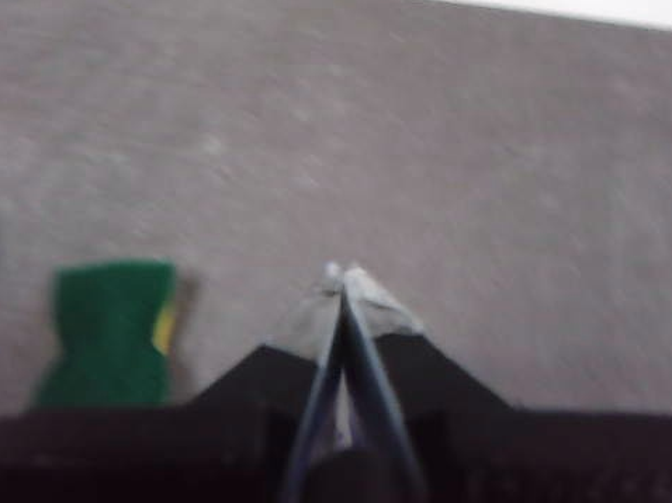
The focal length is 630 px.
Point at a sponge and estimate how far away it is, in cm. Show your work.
Position in the image: (110, 332)
Edge pixels: (55, 326), (172, 346)
Span in pixels = √((172 - 55)² + (346 - 326)²) = 119 px
Real span ≈ 6.3 cm
Depth = focal length × real span / span in pixels = 630 × 6.3 / 119 = 33.4 cm
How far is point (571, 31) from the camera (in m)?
0.735
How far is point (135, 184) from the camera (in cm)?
48.5
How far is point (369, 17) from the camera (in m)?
0.724
